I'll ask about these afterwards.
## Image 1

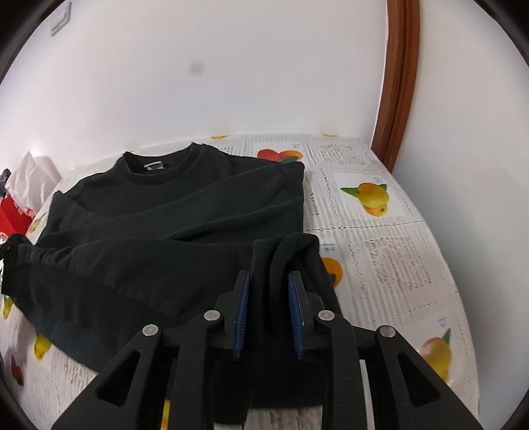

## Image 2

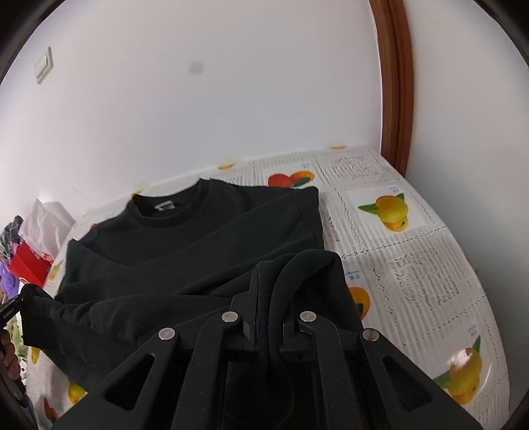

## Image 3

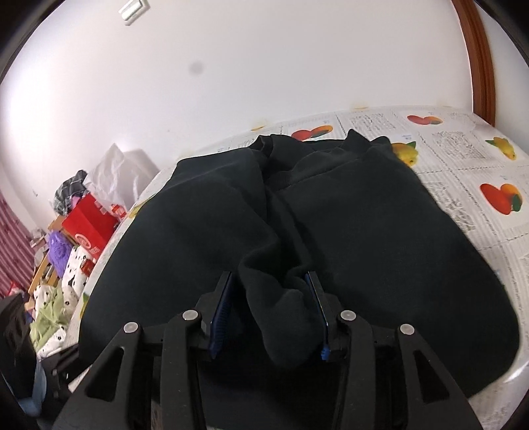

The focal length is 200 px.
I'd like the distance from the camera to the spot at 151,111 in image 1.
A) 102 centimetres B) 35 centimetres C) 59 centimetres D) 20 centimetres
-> B)
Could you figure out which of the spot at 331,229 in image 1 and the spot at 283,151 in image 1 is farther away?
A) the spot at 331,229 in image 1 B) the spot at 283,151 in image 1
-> B)
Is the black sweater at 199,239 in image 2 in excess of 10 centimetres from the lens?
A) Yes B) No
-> A)
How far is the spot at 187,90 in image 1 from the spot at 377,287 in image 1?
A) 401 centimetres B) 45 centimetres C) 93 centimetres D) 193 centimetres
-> B)
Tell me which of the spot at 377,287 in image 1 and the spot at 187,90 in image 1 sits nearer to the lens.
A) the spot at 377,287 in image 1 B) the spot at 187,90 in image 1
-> A)
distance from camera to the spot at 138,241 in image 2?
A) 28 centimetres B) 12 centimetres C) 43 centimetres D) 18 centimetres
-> A)
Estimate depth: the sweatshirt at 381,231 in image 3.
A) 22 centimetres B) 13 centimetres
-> B)
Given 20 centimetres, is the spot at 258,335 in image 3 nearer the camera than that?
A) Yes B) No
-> A)
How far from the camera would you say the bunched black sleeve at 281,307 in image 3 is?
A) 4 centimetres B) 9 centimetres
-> B)
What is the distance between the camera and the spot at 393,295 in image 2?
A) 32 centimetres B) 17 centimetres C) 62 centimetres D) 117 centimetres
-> B)
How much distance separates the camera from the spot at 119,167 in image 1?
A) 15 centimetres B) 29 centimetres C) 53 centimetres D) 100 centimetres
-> B)
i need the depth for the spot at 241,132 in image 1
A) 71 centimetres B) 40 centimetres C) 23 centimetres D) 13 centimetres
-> B)
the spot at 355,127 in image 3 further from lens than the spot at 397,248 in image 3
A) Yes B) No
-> A)
